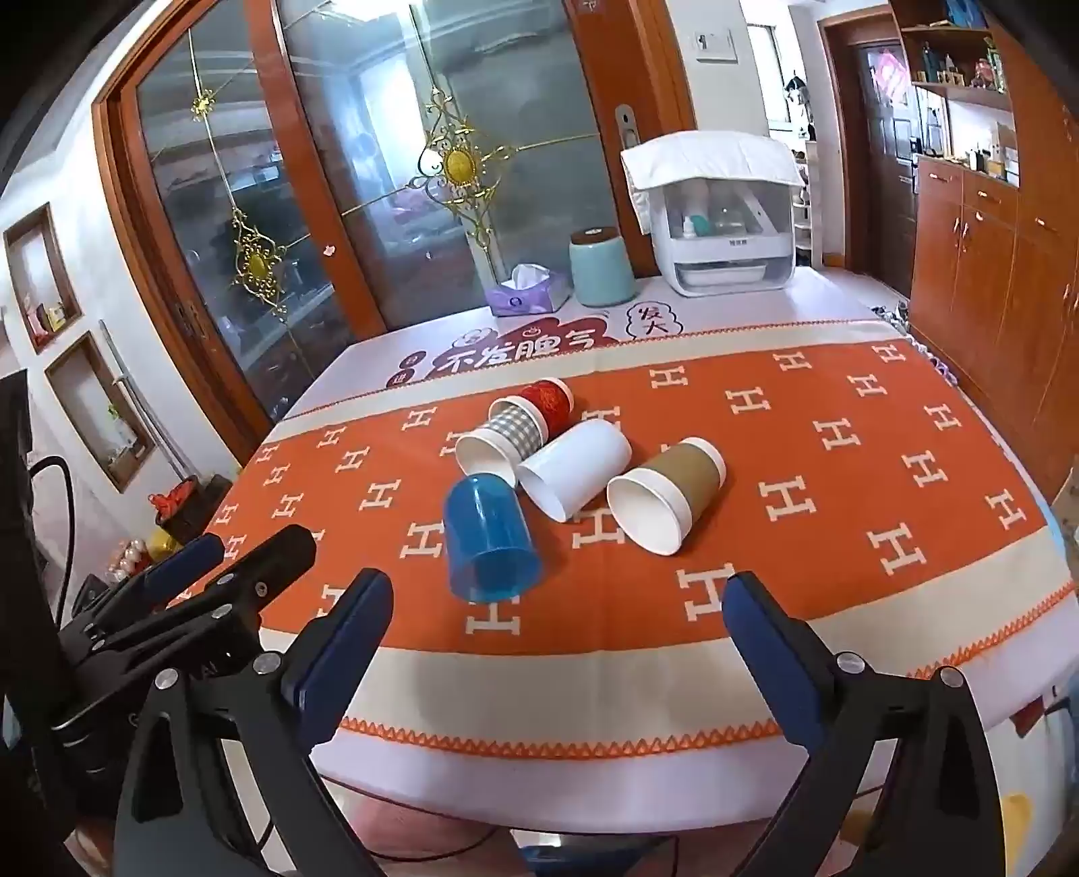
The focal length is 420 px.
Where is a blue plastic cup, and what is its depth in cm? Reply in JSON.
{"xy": [496, 564], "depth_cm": 30.5}
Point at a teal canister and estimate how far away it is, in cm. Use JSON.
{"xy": [601, 269], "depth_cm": 65.7}
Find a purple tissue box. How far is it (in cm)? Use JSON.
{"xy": [548, 293], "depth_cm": 71.8}
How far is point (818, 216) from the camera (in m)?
2.214
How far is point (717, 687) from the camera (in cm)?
23.1
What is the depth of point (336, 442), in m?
0.576
